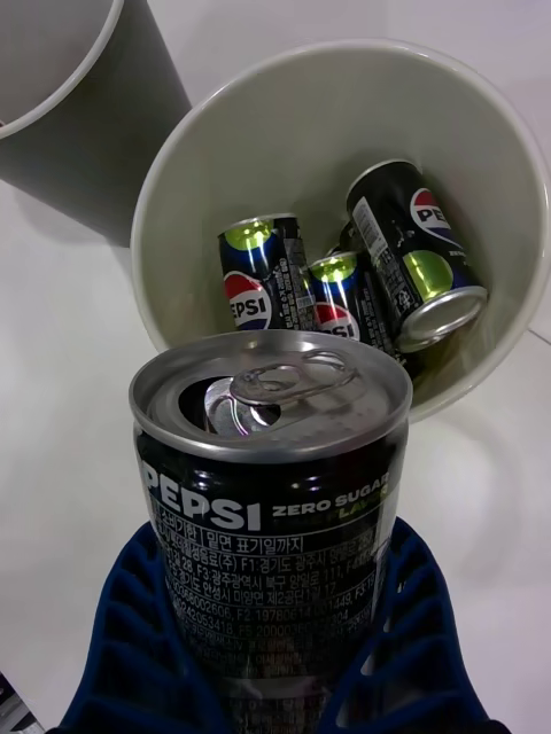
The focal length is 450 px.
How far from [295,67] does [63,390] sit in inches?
15.76

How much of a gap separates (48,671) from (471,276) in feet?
1.756

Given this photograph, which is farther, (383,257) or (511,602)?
(511,602)

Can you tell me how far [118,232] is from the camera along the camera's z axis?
48.0 centimetres

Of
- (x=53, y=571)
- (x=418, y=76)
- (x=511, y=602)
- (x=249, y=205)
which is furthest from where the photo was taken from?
(x=53, y=571)

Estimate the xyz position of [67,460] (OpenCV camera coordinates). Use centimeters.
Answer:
(-22.2, 9.8, 48.9)

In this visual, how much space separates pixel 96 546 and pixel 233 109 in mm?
424

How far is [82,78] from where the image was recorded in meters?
0.270

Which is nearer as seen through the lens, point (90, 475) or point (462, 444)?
point (462, 444)

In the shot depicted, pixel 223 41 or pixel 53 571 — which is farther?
pixel 223 41

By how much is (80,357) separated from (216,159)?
1.013 feet

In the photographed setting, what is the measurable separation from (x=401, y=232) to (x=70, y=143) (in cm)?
23.4

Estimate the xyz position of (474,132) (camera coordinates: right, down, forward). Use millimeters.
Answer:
(116, -136, 254)

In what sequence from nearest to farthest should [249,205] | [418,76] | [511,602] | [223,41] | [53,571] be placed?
1. [418,76]
2. [249,205]
3. [511,602]
4. [53,571]
5. [223,41]

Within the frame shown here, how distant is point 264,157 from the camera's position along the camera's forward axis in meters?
0.303

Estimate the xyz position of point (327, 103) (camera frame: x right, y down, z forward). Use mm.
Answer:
(36, -167, 280)

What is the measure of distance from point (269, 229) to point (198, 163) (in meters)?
0.059

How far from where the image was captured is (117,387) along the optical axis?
48.9cm

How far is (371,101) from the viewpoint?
0.276m

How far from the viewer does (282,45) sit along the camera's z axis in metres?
0.504

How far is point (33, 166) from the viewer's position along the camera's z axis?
32.1cm

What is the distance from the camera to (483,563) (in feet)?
1.271

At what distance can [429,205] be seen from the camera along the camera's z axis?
27.4 cm
